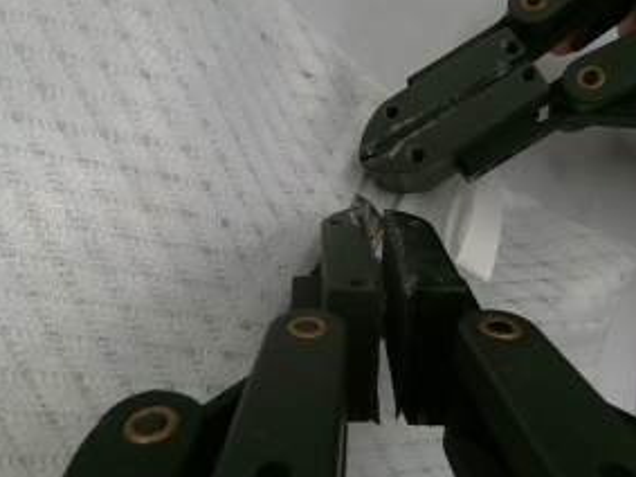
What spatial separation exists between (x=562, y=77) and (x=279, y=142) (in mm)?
62

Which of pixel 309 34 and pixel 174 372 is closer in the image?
pixel 174 372

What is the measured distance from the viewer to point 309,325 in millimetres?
69

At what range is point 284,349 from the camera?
0.063m

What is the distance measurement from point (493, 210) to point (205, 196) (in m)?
0.070

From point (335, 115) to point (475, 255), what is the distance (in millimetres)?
50

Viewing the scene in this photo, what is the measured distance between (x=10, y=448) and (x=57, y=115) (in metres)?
0.060

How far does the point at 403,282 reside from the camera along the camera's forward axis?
7.5 centimetres

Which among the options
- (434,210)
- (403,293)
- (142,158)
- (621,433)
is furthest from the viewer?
(434,210)

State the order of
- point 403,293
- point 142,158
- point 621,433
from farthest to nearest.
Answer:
point 142,158 > point 403,293 > point 621,433

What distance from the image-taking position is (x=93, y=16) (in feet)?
0.339

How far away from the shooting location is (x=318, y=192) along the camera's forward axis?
11.7 cm

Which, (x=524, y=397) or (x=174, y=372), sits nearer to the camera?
(x=524, y=397)

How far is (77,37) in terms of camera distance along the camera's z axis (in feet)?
0.330

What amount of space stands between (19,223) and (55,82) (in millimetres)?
30

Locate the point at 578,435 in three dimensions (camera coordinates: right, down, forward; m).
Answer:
(0.027, 0.020, 0.049)

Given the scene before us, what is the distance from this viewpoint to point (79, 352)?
0.085 m

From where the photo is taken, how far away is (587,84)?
0.096 meters

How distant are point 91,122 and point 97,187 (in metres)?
0.014

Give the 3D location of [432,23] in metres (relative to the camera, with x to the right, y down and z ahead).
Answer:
(0.037, -0.069, 0.157)

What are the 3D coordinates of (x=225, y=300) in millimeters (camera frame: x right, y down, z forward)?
(-19, 13, 100)

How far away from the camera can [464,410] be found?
0.070m

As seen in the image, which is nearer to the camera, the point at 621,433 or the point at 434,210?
the point at 621,433
